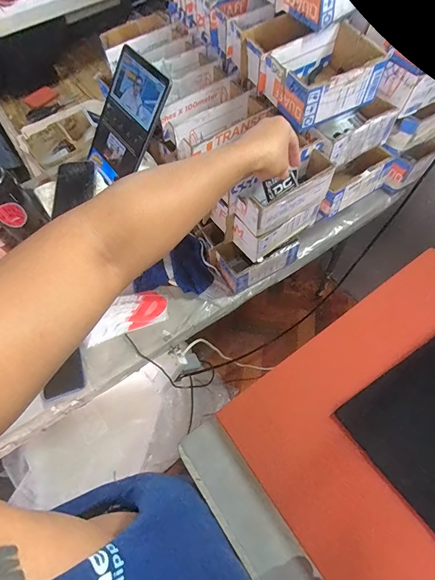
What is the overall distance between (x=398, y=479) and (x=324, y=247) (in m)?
0.479

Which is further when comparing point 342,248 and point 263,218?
point 342,248

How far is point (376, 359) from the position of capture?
49.6 cm

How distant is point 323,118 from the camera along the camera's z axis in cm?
56.7

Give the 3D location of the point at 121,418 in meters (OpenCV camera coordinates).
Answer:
(-0.280, 0.374, 0.977)

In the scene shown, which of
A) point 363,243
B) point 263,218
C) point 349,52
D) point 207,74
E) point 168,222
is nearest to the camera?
point 168,222

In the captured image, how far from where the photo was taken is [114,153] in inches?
27.72

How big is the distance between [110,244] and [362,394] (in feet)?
1.298

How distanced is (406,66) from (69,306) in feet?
2.315

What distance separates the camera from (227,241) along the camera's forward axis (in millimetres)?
667

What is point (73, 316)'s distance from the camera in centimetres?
23.8

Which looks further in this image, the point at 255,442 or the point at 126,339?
the point at 126,339

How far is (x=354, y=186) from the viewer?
0.647 metres

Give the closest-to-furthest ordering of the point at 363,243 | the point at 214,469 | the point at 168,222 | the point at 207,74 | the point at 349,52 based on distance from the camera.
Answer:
the point at 168,222 → the point at 214,469 → the point at 349,52 → the point at 207,74 → the point at 363,243

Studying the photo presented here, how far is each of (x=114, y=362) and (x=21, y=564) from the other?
521mm

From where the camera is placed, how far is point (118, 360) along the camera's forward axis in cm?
66.2

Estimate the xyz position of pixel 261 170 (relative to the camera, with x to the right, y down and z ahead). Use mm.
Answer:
(55, -151, 423)

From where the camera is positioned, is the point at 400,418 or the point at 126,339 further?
the point at 126,339

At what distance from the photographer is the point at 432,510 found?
0.433 metres

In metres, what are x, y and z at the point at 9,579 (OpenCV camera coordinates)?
(-0.093, 0.129, 0.150)

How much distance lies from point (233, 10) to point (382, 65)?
1.056 ft

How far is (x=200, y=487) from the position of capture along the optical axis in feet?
1.481

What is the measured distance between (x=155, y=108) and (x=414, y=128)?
0.519 metres
